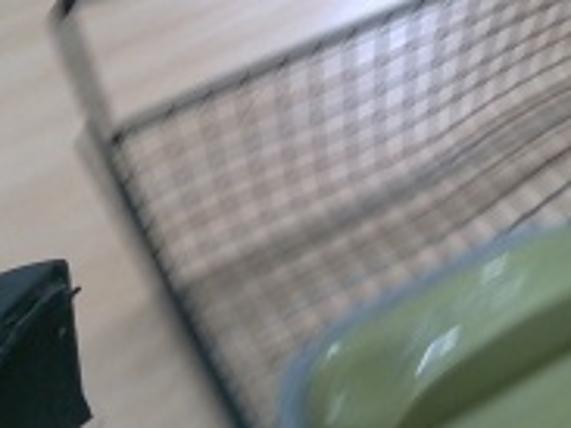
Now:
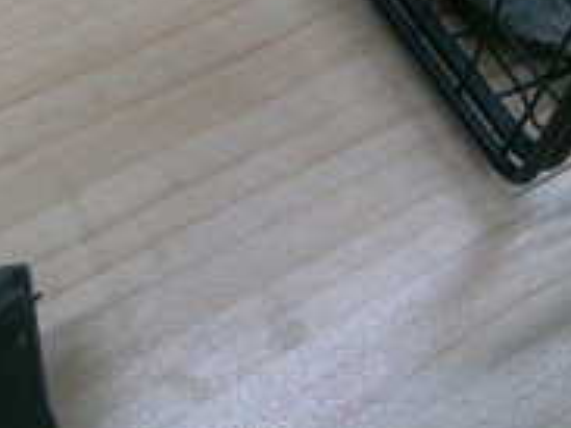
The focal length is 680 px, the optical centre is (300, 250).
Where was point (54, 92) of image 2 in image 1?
out of view
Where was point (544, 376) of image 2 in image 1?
out of view
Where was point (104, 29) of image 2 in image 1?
out of view
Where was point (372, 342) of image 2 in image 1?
out of view
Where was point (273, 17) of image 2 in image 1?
out of view
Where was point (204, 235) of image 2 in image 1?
out of view
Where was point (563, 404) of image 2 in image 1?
out of view
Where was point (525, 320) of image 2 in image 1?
out of view
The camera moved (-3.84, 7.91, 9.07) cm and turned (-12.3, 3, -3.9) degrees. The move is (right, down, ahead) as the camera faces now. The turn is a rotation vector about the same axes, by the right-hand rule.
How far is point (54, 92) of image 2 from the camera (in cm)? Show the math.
Same point in image 1: out of view, so can't triangulate
Estimated depth ≈ 12.2 cm
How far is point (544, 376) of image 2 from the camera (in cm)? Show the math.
Same point in image 1: out of view, so can't triangulate
Estimated depth ≈ 10.0 cm
